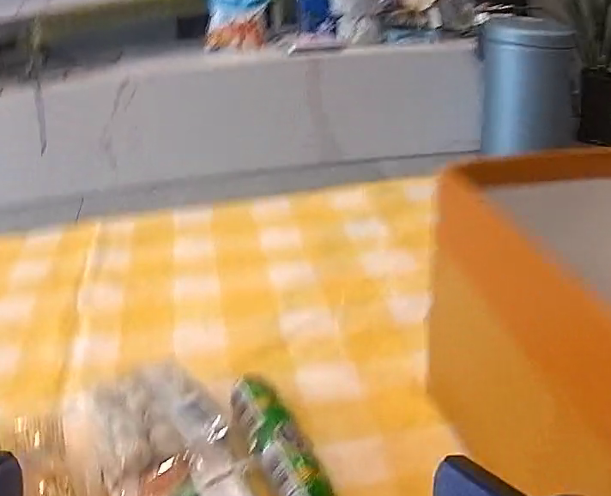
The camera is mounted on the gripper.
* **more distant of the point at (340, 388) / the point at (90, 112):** the point at (90, 112)
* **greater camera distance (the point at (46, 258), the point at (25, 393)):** the point at (46, 258)
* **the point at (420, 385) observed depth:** 12.2 inches
